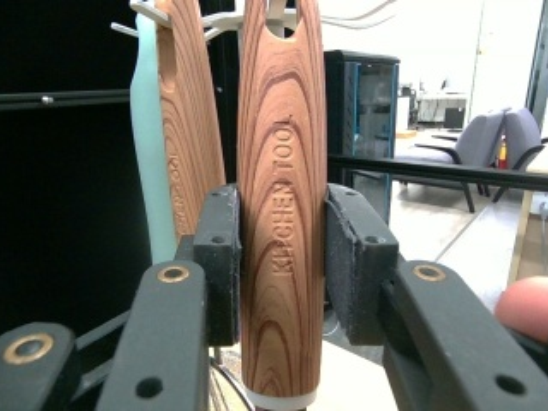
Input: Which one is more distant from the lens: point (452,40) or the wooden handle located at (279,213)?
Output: point (452,40)
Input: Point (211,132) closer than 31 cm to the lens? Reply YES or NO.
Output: YES
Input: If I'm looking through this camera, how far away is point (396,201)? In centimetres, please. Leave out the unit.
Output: 343.3
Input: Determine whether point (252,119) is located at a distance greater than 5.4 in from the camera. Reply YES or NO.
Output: NO
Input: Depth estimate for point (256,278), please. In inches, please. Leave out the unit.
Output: 3.9
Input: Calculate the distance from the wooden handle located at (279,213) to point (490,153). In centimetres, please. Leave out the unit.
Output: 369.1
